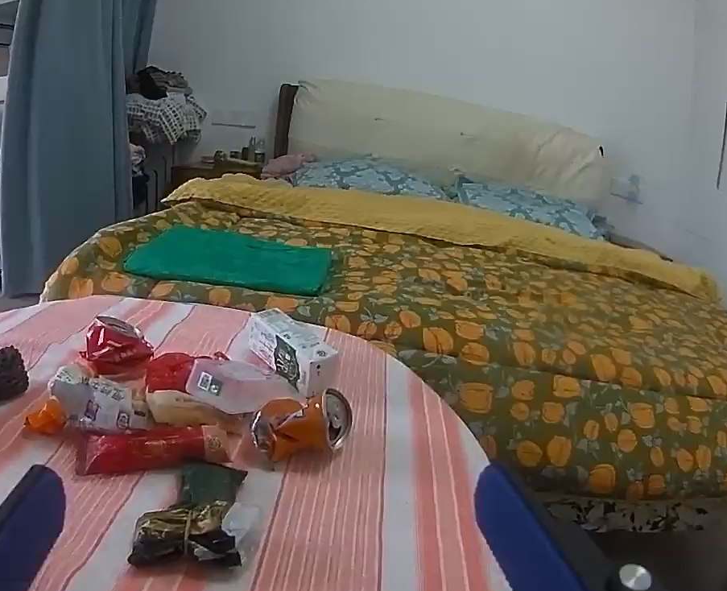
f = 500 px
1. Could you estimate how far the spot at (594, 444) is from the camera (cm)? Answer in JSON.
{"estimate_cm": 65.9}
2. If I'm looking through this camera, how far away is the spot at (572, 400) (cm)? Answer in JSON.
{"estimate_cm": 69.4}
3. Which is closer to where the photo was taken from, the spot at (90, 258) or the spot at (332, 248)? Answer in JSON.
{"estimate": "spot at (90, 258)"}
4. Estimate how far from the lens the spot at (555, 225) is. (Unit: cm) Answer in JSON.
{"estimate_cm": 213.0}
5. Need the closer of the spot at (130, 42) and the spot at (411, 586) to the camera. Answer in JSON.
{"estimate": "spot at (411, 586)"}
